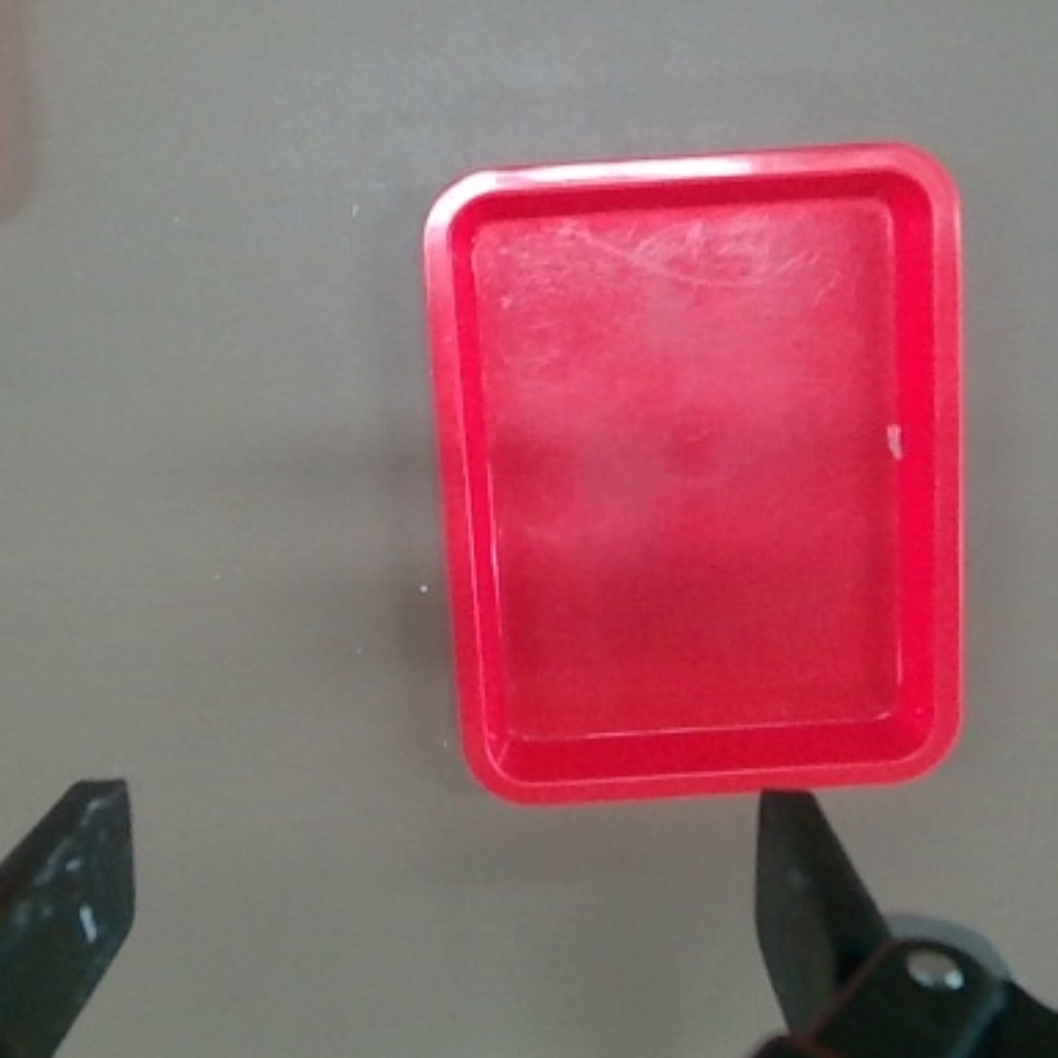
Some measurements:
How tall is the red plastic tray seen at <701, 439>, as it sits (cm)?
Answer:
2.9 cm
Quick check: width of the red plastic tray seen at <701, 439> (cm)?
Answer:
26.3 cm
